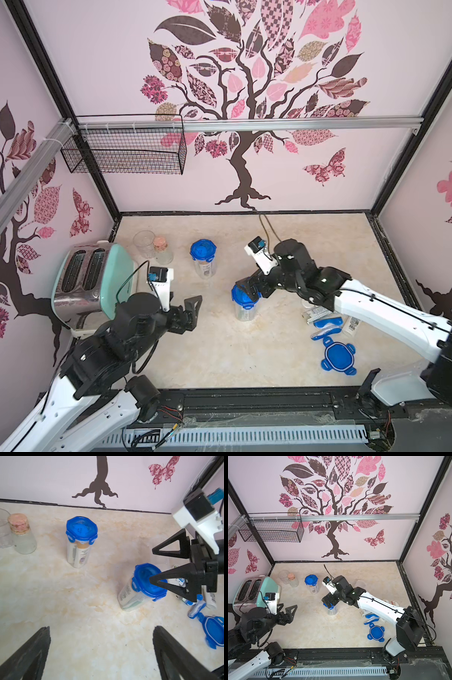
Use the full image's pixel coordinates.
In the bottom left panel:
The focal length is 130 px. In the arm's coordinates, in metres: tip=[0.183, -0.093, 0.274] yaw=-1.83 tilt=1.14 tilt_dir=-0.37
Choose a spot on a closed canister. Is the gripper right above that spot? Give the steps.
Closed canister: pixel (128, 593)
Going straight down, the gripper lands at: (76, 656)
Error right in the picture ≈ 0.120 m
Error up in the picture ≈ 0.127 m
Picture right, in the arm's axes = (cos(yaw), sin(yaw)) = (cos(-1.83), sin(-1.83)) = (-0.256, -0.967)
Picture up, in the arm's axes = (-sin(yaw), cos(yaw)) = (0.967, -0.256)
Move = error right · picture right + error up · picture up = 0.120 · (-0.256, -0.967) + 0.127 · (0.967, -0.256) = (0.092, -0.149) m
New position = tip + move = (0.183, -0.093) + (0.092, -0.149) = (0.275, -0.242) m
Distance to move = √(0.092² + (-0.149)²) = 0.175 m
Lined up (within 0.02 m)? 0.175 ≥ 0.02, so no
